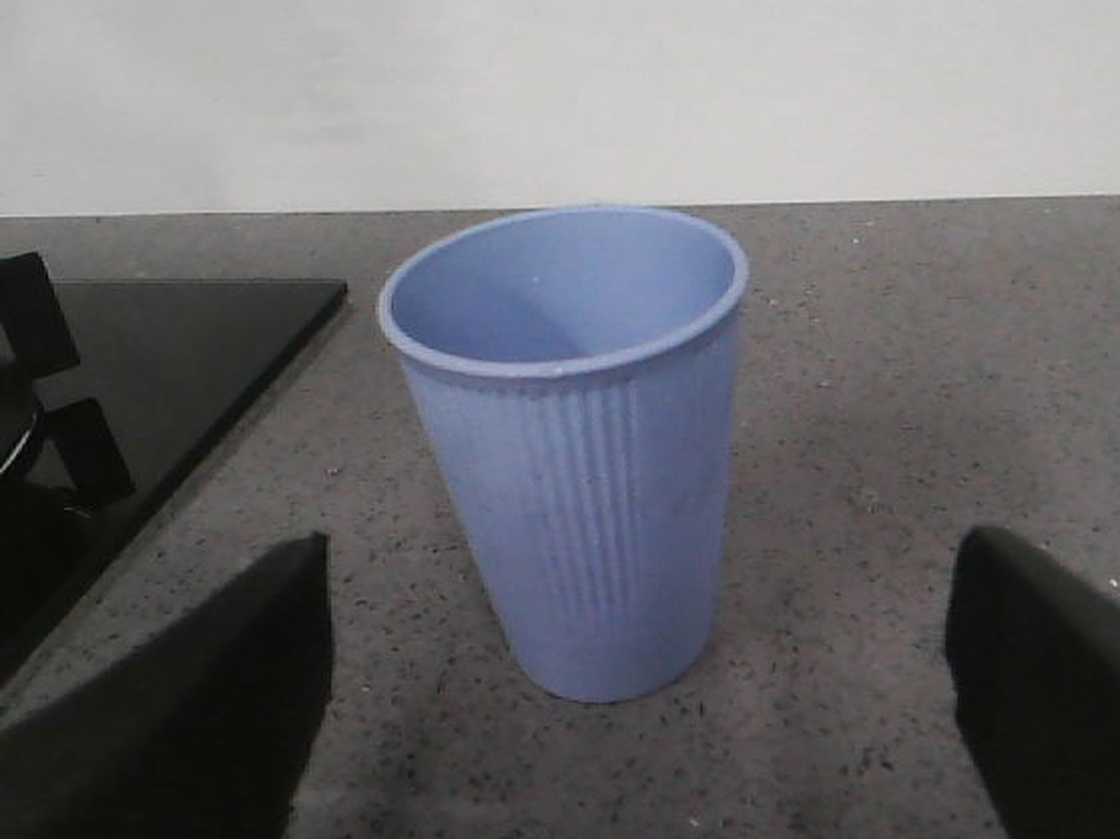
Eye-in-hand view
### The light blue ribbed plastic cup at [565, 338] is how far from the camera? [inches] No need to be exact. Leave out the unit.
10

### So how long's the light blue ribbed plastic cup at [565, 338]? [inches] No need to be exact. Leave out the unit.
5

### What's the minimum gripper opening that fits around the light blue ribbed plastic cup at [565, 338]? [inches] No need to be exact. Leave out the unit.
3

